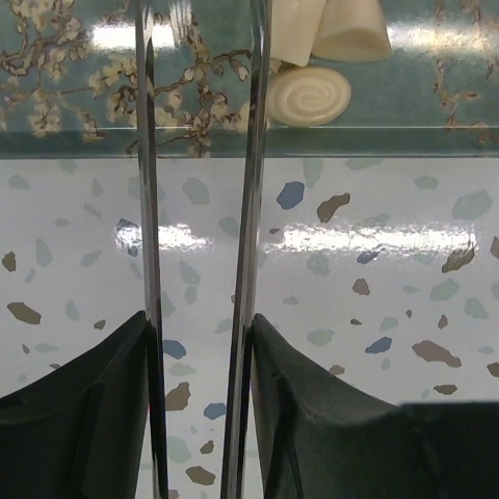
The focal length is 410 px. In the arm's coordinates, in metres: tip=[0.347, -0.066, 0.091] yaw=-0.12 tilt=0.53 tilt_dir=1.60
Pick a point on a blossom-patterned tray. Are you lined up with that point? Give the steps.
Blossom-patterned tray: pixel (9, 84)
Spot straight below the gripper: (218, 254)
Gap right in the image ≈ -0.100 m
Gap up in the image ≈ 0.085 m
Image right, in the arm's axes = (cos(yaw), sin(yaw)) = (cos(-0.12), sin(-0.12)) = (0.993, -0.120)
Image up, in the arm's axes = (-sin(yaw), cos(yaw)) = (0.120, 0.993)
Move = gap right · image right + gap up · image up = -0.100 · (0.993, -0.120) + 0.085 · (0.120, 0.993) = (-0.089, 0.096) m
Goal = tip + move = (0.347, -0.066) + (-0.089, 0.096) = (0.258, 0.030) m
Length of the move = √((-0.089)² + 0.096²) = 0.131 m
Lined up (within 0.02 m)? 0.131 ≥ 0.02, so no
